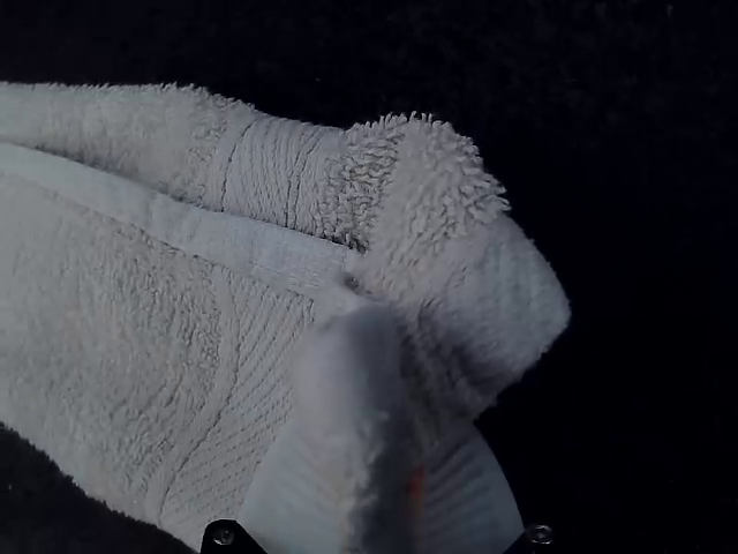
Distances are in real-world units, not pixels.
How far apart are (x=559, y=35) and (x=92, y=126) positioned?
4.39 inches

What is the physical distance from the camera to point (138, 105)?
13.5 centimetres

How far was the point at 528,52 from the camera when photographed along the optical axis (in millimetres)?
107

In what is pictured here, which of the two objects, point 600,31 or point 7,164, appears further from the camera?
point 7,164

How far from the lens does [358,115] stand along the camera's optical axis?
0.401 feet

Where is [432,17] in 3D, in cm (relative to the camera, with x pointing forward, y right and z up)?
(11.5, 1.1, 5.3)

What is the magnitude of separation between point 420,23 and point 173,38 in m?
0.07

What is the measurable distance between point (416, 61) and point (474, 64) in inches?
0.46

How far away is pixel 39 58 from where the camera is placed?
175mm

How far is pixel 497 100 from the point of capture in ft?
0.36

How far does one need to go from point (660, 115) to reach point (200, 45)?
10.6cm

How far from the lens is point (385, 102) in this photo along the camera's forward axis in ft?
0.39

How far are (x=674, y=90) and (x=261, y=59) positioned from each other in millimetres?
88

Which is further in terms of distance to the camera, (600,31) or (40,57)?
(40,57)

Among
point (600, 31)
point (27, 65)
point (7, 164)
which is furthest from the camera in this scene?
point (27, 65)

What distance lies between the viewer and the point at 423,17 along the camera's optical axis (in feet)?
0.38

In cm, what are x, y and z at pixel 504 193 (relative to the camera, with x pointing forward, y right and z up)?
(11.0, 2.2, 1.7)

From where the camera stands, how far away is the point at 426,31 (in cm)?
11.5

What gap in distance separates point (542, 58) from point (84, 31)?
0.458ft

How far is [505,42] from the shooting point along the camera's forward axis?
0.356 feet

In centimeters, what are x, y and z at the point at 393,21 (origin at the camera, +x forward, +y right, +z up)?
(11.8, 0.3, 5.4)

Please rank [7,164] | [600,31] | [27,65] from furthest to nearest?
1. [27,65]
2. [7,164]
3. [600,31]

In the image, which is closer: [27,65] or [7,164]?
[7,164]
